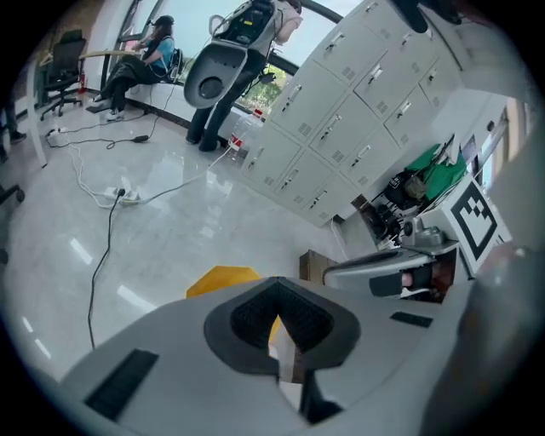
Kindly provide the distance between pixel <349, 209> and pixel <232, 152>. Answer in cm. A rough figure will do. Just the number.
146

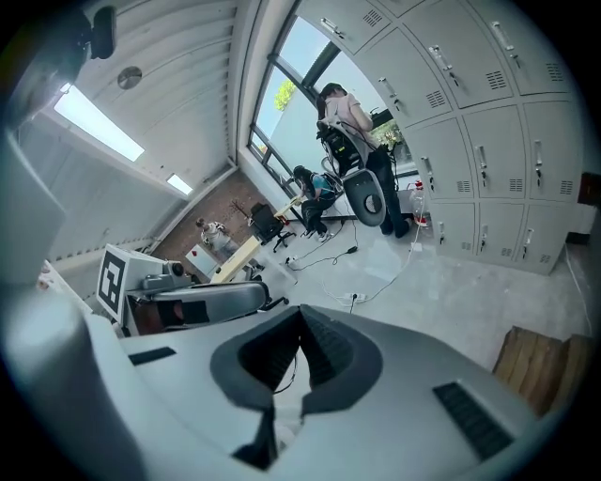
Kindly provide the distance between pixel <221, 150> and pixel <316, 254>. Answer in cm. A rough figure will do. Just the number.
369

